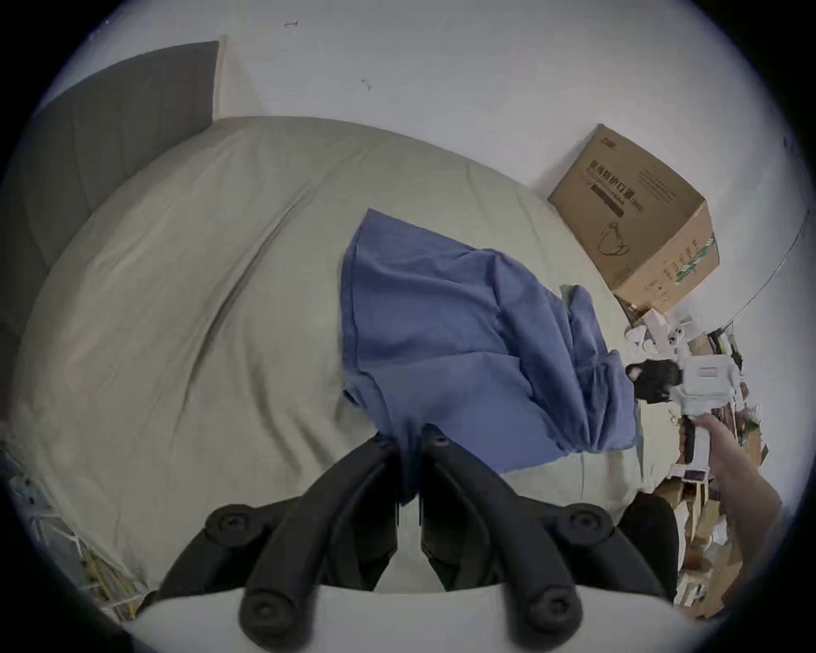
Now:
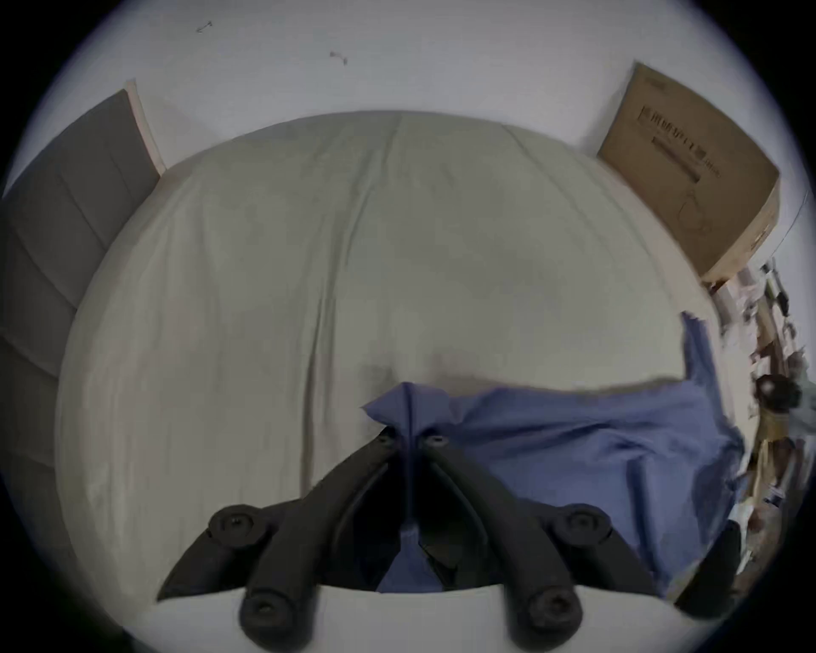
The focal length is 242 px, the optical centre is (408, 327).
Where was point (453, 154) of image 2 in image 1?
[414, 163]
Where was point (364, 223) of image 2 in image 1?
[346, 175]
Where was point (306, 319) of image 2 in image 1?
[306, 196]
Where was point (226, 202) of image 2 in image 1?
[269, 148]
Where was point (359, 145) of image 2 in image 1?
[358, 144]
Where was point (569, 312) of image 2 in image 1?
[444, 232]
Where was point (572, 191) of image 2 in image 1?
[490, 200]
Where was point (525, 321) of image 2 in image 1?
[413, 225]
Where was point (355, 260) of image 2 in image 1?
[337, 185]
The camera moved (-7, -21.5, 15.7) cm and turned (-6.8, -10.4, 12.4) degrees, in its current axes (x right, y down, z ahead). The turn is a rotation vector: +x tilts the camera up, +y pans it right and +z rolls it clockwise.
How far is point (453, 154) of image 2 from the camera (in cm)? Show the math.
Match in image 1: (414, 163)
Lens distortion: too large to triangulate
Depth ~ 34.6 cm
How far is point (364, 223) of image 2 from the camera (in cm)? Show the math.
Match in image 1: (346, 175)
Lens distortion: too large to triangulate
Depth ~ 23.9 cm
